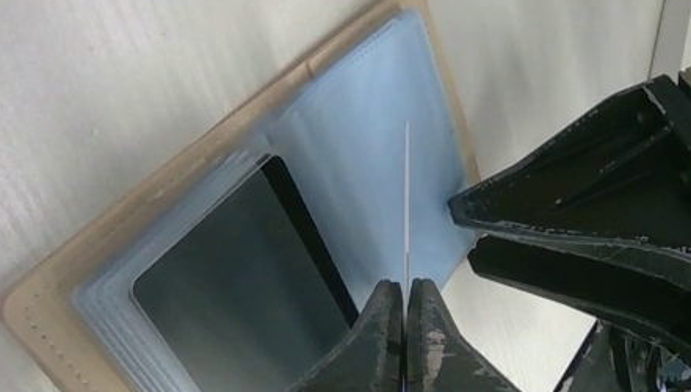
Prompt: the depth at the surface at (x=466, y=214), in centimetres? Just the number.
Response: 23.8

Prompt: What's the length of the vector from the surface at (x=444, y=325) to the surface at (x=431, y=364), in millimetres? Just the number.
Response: 18

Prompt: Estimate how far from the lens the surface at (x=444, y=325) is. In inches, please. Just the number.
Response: 4.3

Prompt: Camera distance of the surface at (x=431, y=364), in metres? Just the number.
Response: 0.093

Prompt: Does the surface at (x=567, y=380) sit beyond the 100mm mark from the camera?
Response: Yes

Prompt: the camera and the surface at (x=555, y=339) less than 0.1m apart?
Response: No

